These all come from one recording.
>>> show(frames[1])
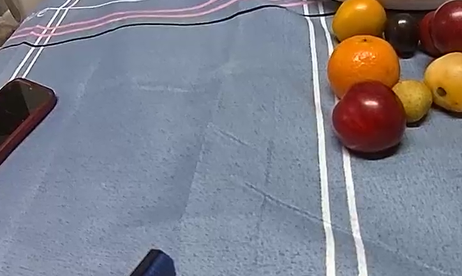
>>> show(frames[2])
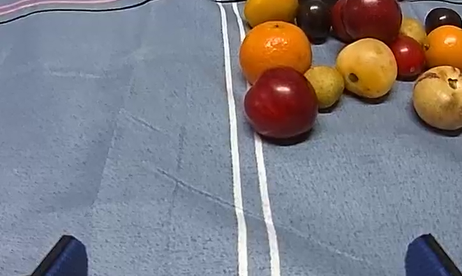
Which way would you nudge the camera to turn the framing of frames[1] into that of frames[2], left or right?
Right
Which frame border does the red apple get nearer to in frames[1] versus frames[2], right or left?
Right
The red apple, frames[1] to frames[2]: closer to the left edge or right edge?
Left edge
